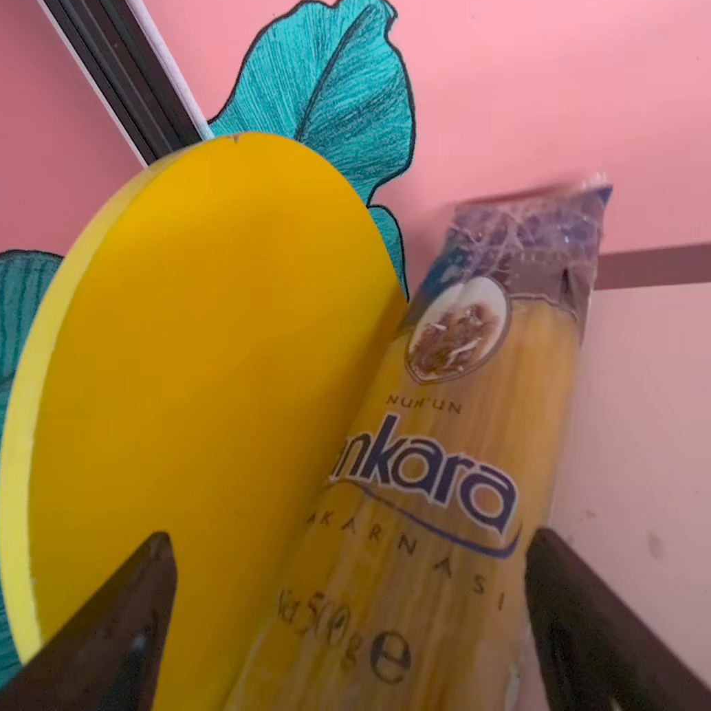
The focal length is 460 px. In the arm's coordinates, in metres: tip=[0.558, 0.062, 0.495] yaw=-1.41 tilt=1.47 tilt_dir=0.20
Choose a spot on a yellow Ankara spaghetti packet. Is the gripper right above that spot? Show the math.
Yellow Ankara spaghetti packet: at (457, 435)
Where the gripper would land: (404, 638)
Gap right in the picture ~ 0.024 m
Gap up in the picture ~ 0.050 m
Picture right, in the arm's axes = (cos(yaw), sin(yaw)) = (cos(-1.41), sin(-1.41)) = (0.160, -0.987)
Picture up, in the arm's axes = (-sin(yaw), cos(yaw)) = (0.987, 0.160)
Move = gap right * picture right + gap up * picture up = 0.024 * (0.160, -0.987) + 0.050 * (0.987, 0.160) = (0.053, -0.016) m
New position = tip + move = (0.558, 0.062) + (0.053, -0.016) = (0.611, 0.046) m
Distance to move = sqrt(0.053**2 + (-0.016)**2) = 0.055 m
Lined up (within 0.02 m)? 0.055 >= 0.02, so no
